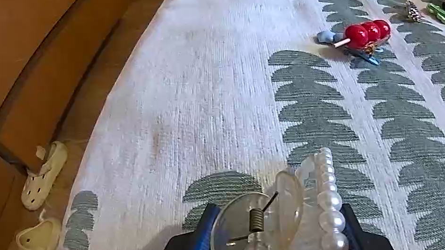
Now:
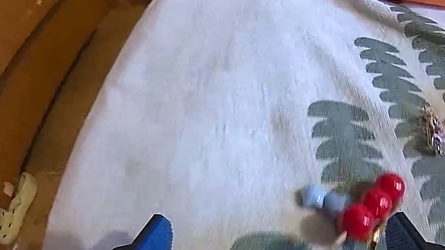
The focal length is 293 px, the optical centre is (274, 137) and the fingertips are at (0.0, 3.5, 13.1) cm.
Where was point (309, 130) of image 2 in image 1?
[320, 8]
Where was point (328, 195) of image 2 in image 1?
[336, 35]
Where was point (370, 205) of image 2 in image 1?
[366, 28]
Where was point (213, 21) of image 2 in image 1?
out of view
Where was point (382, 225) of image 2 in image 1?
[375, 42]
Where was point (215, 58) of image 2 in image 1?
out of view
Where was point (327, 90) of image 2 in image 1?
out of view
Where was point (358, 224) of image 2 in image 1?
[358, 36]
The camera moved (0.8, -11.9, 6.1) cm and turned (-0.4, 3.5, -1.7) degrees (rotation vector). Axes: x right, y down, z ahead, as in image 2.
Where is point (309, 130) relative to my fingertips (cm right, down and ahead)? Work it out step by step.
Match in image 1: (320, 8)
Lens distortion: too large to triangulate
Depth by eye ≈ 19.7 cm
Right of the camera = (x − centre x) × depth ÷ focal length = (309 − 274) × 19.7 ÷ 293 = 2.4 cm
Down from the camera = (y − centre y) × depth ÷ focal length = (130 − 137) × 19.7 ÷ 293 = -0.5 cm
From the fingertips = (right, down, depth) − fingertips = (2.4, -0.5, 19.7) − (0.0, 3.5, 13.1) = (2.4, -4.0, 6.6) cm
Between the fingers? no
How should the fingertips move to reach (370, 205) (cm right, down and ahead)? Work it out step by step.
Match in image 1: (366, 28)
Lens distortion: too large to triangulate
Depth by eye ≈ 14.6 cm
Right of the camera ≈ 5.1 cm
Down from the camera ≈ 3.6 cm
From the fingertips = (right, down, depth) − fingertips = (5.1, 3.6, 14.6) − (0.0, 3.5, 13.1) = (5.1, 0.1, 1.5) cm
Between the fingers? no
